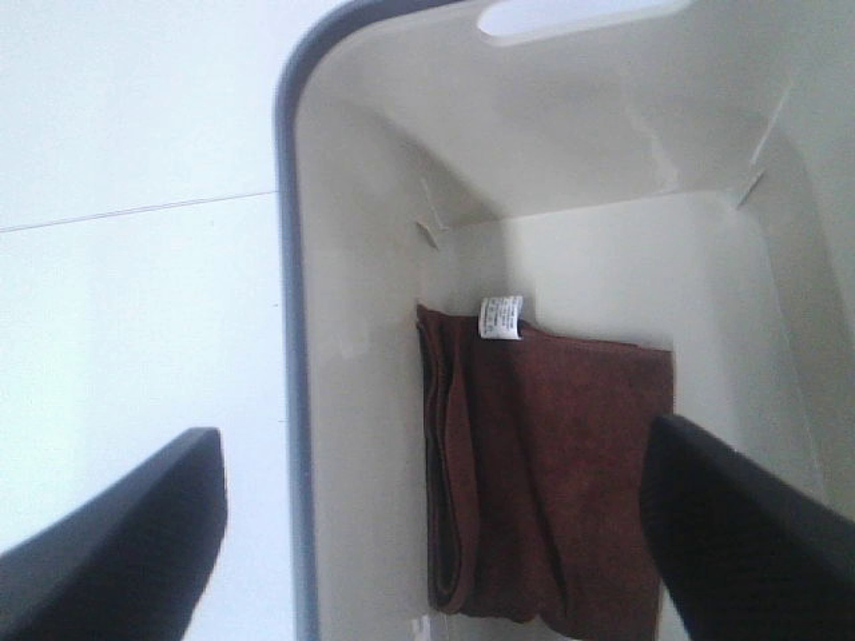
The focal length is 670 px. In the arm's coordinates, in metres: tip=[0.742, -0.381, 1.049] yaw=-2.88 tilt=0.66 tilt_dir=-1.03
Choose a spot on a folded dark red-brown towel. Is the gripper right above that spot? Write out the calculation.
Folded dark red-brown towel: at (548, 468)
Going straight down, the gripper lands at: (514, 477)
Offset right in the picture: about 0.019 m
Offset up in the picture: about 0.005 m
Picture right, in the arm's axes = (cos(yaw), sin(yaw)) = (cos(-2.88), sin(-2.88)) = (-0.966, -0.259)
Picture up, in the arm's axes = (-sin(yaw), cos(yaw)) = (0.259, -0.966)
Move = offset right * picture right + offset up * picture up = 0.019 * (-0.966, -0.259) + 0.005 * (0.259, -0.966) = (-0.017, -0.010) m
Target = tip + move = (0.742, -0.381) + (-0.017, -0.010) = (0.725, -0.391) m
Distance to move = sqrt((-0.017)^2 + (-0.010)^2) = 0.01972 m
Lined up (within 0.02 m)? 0.01972 < 0.02, so yes
